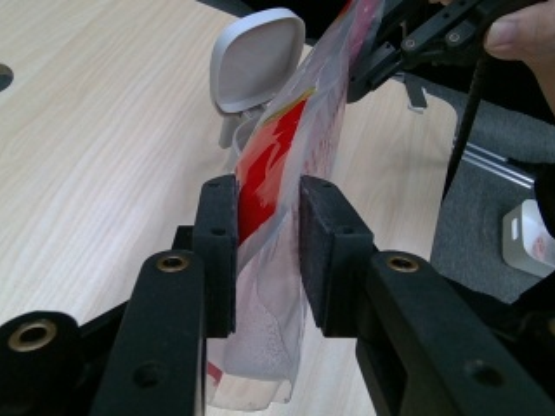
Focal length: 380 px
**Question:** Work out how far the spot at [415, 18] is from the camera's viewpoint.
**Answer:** 257 millimeters

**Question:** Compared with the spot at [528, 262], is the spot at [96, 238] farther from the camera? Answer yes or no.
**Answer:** no

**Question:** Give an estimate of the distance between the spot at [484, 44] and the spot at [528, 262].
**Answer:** 1094 millimeters

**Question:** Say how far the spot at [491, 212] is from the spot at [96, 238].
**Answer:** 1248 millimeters

